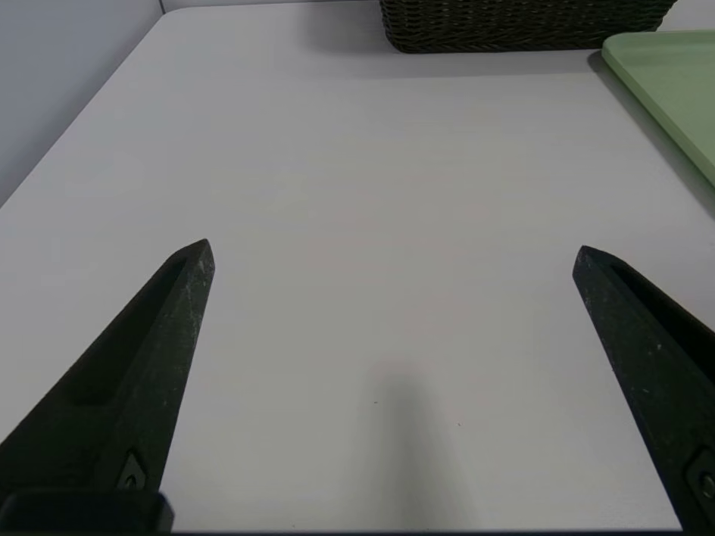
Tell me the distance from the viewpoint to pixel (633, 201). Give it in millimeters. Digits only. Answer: 280
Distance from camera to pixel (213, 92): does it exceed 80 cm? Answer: no
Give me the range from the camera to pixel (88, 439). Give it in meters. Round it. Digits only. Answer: 0.07
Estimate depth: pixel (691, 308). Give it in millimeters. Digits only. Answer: 223
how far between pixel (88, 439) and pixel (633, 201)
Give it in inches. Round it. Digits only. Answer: 12
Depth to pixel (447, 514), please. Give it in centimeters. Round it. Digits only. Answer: 16
